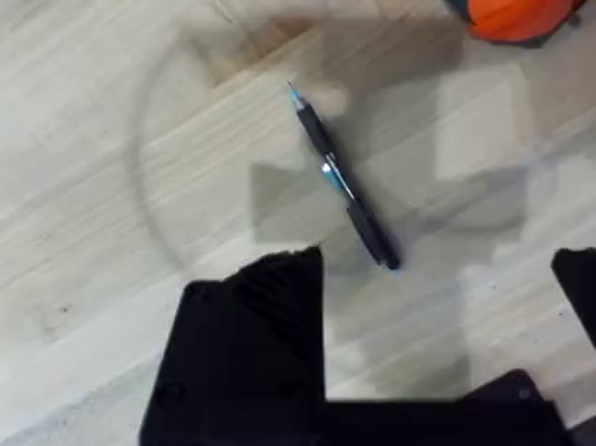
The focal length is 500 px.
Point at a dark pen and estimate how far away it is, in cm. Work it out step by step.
Pixel: (372, 232)
Opposite edges: (288, 88), (393, 269)
Size in the image = sqrt((393 - 288)**2 + (269 - 88)**2) = 209 px
True size ~ 14.4 cm
Distance = focal length * true size / size in the image = 500 * 14.4 / 209 = 34.4 cm
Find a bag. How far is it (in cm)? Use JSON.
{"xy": [516, 4], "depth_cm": 26.4}
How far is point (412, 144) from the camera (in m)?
0.342
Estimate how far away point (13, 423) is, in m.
0.383
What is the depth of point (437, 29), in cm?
32.4
